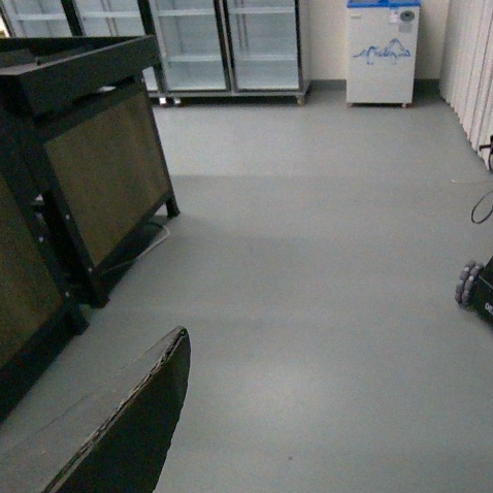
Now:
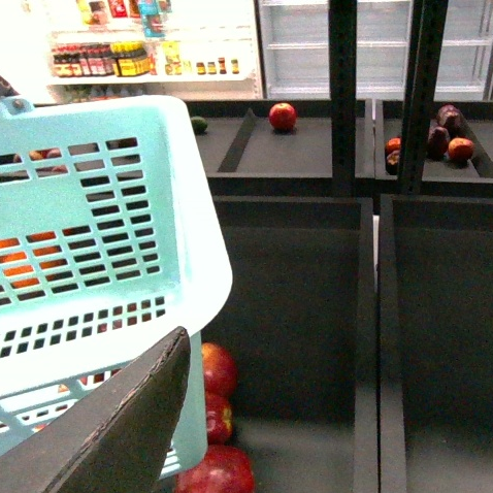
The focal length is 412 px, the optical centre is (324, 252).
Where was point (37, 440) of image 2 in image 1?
on the gripper
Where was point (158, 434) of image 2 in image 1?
on the gripper
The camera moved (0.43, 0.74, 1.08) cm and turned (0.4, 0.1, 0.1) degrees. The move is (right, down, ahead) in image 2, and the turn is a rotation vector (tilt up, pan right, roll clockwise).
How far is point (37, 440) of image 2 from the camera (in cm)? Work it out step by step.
In image 1: it moves with the camera, so can't triangulate
Depth by eye: about 6.2 cm
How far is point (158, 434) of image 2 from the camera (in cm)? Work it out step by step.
In image 1: it moves with the camera, so can't triangulate
Depth by eye: about 8.5 cm
